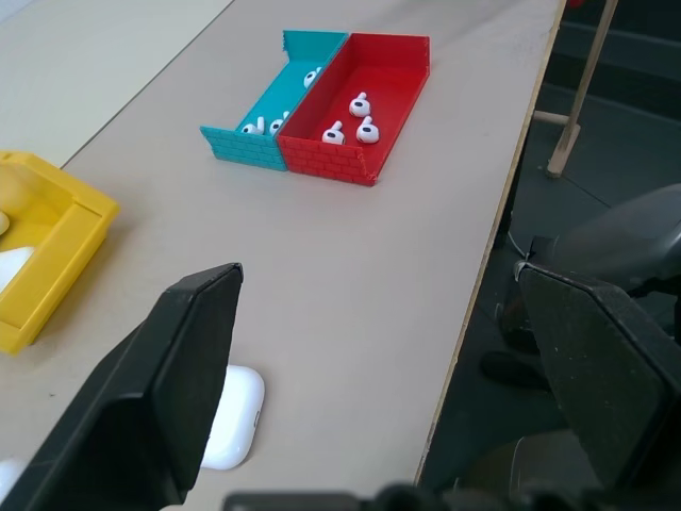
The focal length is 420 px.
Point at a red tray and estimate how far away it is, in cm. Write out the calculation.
Pixel: (381, 66)
Opposite edges: (316, 82), (402, 125)
Apparent size = √((402 − 316)² + (125 − 82)²) = 96 px
Real size ≈ 8.0 cm
Distance = focal length × real size ÷ apparent size = 420 × 8.0 ÷ 96 = 35.0 cm
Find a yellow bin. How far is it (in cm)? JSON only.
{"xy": [67, 228], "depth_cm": 27.3}
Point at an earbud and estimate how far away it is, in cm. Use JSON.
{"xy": [367, 132], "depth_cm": 31.3}
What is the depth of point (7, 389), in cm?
25.6
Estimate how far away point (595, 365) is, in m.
0.074
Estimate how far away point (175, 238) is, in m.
0.303
